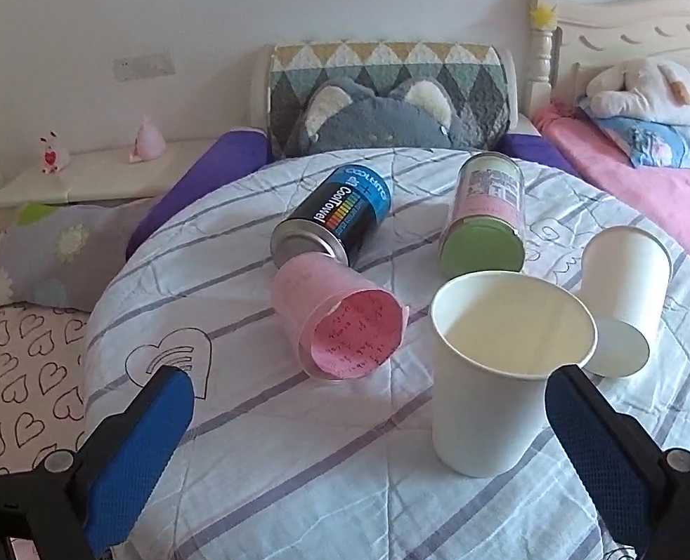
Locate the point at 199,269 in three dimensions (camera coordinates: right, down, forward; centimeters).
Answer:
(-12.7, -0.8, 36.4)

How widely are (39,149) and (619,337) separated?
180.7 cm

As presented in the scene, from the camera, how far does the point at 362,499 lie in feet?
0.650

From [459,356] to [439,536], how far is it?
0.097 metres

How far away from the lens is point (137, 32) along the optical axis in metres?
1.180

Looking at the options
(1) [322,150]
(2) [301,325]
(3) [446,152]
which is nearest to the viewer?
(2) [301,325]

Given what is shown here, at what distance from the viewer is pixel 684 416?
0.201 meters

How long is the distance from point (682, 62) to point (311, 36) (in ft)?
4.237

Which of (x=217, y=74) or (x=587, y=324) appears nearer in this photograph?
(x=587, y=324)

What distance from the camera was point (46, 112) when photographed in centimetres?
134.9

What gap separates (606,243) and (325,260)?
0.196 metres

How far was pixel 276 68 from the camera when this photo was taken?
1106mm

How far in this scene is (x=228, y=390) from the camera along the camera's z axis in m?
0.257

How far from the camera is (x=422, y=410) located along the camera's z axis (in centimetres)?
24.1

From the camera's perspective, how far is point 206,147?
1341 millimetres

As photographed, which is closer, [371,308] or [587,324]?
[587,324]

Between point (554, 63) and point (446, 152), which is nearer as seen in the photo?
point (446, 152)

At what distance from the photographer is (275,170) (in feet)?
1.749

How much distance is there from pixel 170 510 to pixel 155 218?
66.9 centimetres

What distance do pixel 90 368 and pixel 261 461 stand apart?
0.520 ft

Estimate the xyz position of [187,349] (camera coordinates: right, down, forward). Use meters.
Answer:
(-0.110, 0.050, 0.285)

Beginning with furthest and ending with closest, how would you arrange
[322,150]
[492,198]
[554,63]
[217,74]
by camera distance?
1. [217,74]
2. [554,63]
3. [322,150]
4. [492,198]

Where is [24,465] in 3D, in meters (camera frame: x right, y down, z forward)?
(-0.623, 0.374, 0.613)
